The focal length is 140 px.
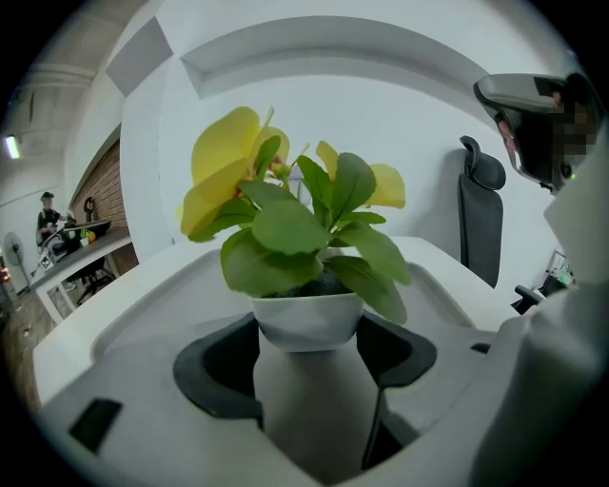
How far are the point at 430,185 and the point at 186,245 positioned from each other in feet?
2.85

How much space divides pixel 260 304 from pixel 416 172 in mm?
632

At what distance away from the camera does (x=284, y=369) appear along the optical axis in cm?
9.3

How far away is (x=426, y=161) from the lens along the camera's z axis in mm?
404

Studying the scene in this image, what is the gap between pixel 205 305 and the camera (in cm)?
15.1

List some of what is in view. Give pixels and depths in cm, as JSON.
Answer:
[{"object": "white pot", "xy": [309, 321], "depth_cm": 7.0}]

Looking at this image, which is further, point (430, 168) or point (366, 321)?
point (430, 168)

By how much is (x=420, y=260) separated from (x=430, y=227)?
33.6 cm

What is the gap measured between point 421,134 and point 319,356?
0.70m

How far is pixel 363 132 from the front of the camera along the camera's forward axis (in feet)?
1.33

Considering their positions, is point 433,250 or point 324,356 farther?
point 433,250

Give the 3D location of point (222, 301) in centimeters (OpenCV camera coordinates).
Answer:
(-10.8, 7.6, 16.2)

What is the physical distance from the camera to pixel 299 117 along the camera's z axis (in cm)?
40.5

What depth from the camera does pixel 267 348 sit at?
110 millimetres

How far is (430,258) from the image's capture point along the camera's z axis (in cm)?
29.1

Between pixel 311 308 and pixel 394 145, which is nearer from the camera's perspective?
pixel 311 308

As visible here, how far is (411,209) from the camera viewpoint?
474 mm

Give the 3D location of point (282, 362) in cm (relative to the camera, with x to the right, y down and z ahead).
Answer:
(-2.0, 10.0, 9.8)
